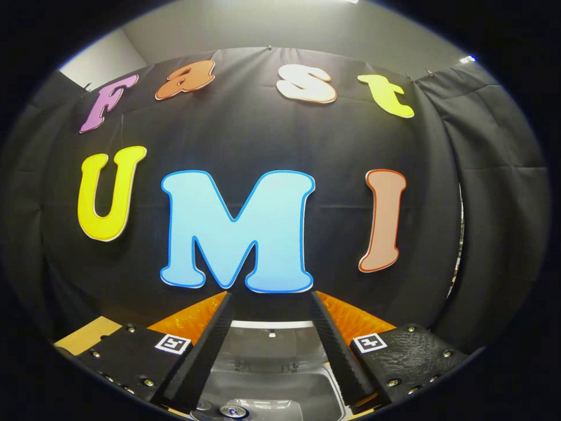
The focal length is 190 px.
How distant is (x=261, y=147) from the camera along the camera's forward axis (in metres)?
0.40

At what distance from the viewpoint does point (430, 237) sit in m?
0.43

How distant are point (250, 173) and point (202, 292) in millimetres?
322

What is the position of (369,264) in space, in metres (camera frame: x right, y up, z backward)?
(0.228, -0.151, -0.413)

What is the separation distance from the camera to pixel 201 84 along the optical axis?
0.40 meters

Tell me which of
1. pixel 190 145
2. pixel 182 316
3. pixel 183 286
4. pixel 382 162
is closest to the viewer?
pixel 182 316

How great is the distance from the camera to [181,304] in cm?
35.7

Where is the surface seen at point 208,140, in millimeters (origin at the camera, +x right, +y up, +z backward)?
(-168, 191, -387)

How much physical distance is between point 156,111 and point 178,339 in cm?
60.9

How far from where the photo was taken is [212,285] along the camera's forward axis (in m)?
0.36

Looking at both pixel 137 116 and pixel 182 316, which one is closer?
pixel 182 316

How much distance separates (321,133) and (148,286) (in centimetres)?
62.2

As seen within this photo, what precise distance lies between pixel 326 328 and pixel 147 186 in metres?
0.47

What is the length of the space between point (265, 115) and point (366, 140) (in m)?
0.27

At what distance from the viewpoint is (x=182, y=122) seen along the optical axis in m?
0.39

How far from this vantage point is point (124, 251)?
0.35 m

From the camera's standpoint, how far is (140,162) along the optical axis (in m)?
0.36

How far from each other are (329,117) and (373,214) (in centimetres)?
30.6

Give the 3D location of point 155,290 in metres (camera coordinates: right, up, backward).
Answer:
(-0.316, -0.229, -0.352)

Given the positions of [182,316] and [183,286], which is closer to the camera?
[182,316]

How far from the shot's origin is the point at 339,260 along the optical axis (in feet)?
1.30

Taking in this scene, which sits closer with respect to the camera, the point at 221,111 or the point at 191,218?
the point at 191,218

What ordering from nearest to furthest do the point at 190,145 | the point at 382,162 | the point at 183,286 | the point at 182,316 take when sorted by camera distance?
the point at 182,316, the point at 183,286, the point at 190,145, the point at 382,162
